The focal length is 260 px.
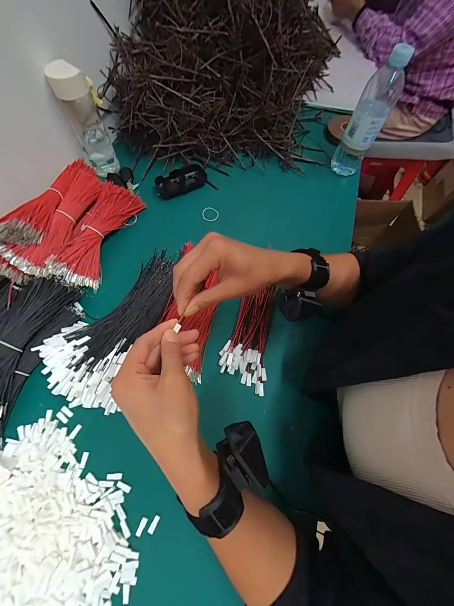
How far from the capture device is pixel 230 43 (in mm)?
539

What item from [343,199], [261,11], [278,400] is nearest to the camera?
[278,400]

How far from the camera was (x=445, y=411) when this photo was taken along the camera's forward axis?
213 millimetres

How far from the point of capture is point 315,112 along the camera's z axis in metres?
0.725

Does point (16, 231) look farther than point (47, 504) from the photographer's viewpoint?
Yes

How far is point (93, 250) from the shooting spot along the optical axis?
464 millimetres

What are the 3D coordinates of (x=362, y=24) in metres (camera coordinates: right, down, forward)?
(0.508, -1.038, 0.960)

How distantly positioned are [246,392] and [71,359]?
0.269 metres

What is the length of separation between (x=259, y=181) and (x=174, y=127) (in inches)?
8.68

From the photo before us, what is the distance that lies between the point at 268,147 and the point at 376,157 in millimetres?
879

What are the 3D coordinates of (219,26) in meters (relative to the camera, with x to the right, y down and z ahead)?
(-0.016, -0.575, 0.534)

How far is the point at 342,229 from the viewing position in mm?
772

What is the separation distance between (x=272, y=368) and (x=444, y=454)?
0.234 meters

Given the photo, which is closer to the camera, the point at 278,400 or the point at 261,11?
the point at 278,400

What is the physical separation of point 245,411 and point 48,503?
0.913ft

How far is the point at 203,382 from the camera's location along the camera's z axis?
40.8 cm

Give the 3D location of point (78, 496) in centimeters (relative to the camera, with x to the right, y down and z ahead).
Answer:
(-19.4, 25.4, 33.6)

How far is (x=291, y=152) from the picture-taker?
632 mm

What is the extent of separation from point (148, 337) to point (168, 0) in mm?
695

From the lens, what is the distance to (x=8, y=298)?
1.395 ft

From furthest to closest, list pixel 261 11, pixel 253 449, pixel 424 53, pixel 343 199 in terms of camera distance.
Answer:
pixel 424 53 > pixel 343 199 > pixel 261 11 > pixel 253 449

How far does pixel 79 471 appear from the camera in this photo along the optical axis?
0.352 m

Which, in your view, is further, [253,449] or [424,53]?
[424,53]
